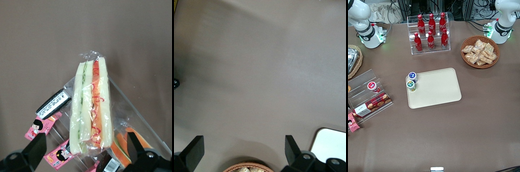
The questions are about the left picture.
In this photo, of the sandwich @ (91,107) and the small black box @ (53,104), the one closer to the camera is the sandwich.
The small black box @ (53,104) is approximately 1.2 inches in width.
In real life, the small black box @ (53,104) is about 3.0 inches long.
